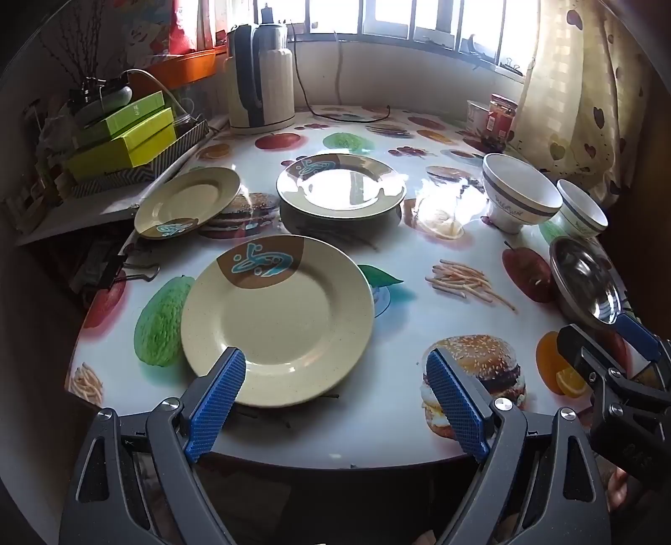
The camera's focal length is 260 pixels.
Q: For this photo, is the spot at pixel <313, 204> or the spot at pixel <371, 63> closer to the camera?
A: The spot at pixel <313, 204> is nearer.
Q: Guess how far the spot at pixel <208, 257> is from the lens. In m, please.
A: The camera is 0.233m from the spot at pixel <208, 257>.
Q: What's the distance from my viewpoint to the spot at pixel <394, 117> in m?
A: The depth is 0.534m.
